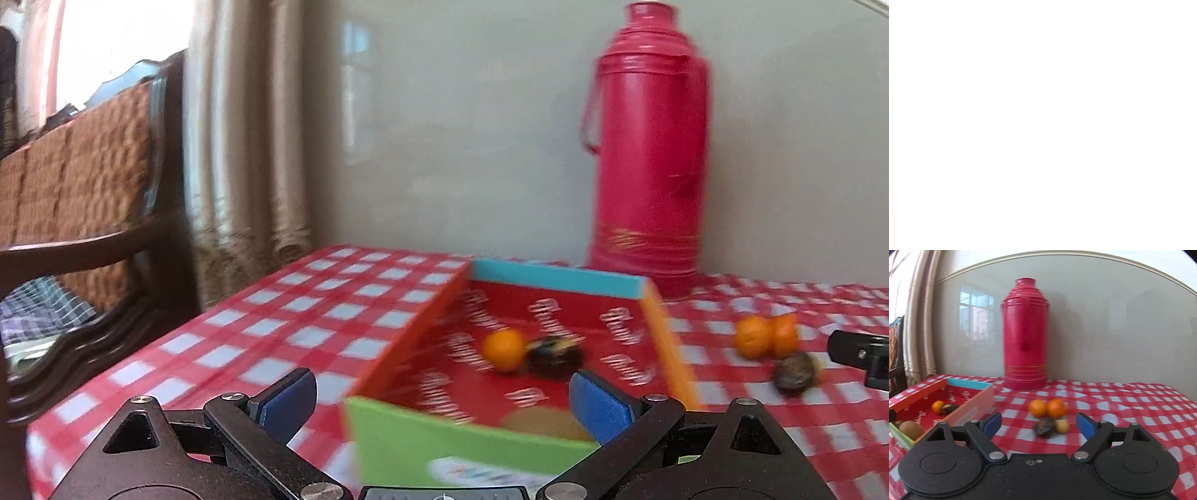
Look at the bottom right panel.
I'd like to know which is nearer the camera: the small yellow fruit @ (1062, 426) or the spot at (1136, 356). The small yellow fruit @ (1062, 426)
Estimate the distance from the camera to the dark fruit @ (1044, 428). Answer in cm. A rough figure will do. About 21 cm
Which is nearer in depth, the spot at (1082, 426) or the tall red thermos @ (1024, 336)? The spot at (1082, 426)
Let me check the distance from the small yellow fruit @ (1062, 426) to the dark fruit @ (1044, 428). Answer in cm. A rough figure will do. About 3 cm
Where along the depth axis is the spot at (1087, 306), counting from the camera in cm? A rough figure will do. About 43 cm
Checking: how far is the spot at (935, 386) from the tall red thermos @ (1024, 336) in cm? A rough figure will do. About 26 cm
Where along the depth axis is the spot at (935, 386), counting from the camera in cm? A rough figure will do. About 29 cm
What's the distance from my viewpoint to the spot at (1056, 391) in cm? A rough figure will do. About 39 cm
